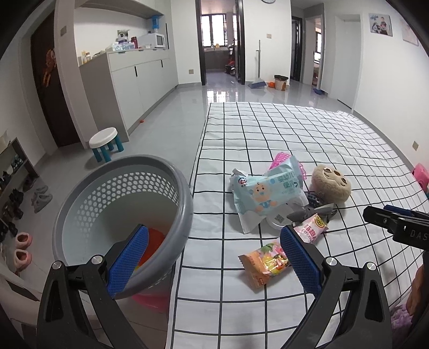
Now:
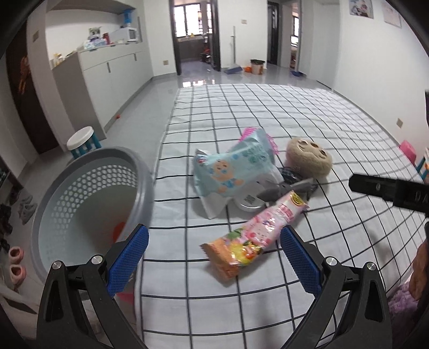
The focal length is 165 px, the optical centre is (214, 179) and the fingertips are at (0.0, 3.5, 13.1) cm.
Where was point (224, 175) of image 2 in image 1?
[262, 196]
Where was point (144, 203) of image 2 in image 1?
[185, 214]
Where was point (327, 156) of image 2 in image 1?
[347, 184]
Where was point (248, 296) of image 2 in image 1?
[273, 301]
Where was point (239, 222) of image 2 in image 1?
[270, 238]
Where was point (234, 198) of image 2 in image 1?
[267, 217]
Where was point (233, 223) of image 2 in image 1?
[264, 238]
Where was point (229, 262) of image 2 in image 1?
[262, 271]
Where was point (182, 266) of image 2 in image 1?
[217, 274]
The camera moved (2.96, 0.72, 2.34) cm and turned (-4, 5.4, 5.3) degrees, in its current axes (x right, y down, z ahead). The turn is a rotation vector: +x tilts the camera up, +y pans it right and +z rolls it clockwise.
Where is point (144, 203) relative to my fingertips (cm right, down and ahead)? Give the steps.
Same point in image 1: (185, 214)
Lens distortion: too large to triangulate
Estimated depth ≈ 17.5 cm
Right of the camera ≈ -8.0 cm
Down from the camera ≈ 2.7 cm
From the fingertips = (right, down, depth) - fingertips = (-8.0, 2.7, 17.5) - (0.0, 3.5, 13.1) = (-8.0, -0.8, 4.4) cm
Is that point where the fingertips would close? no
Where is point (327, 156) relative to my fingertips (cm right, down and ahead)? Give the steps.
Same point in image 1: (347, 184)
Lens distortion: too large to triangulate
Estimated depth ≈ 19.2 cm
Right of the camera ≈ 16.0 cm
Down from the camera ≈ -3.3 cm
From the fingertips = (right, down, depth) - fingertips = (16.0, -3.3, 19.2) - (0.0, 3.5, 13.1) = (16.0, -6.8, 6.1) cm
Is that point where the fingertips would close? no
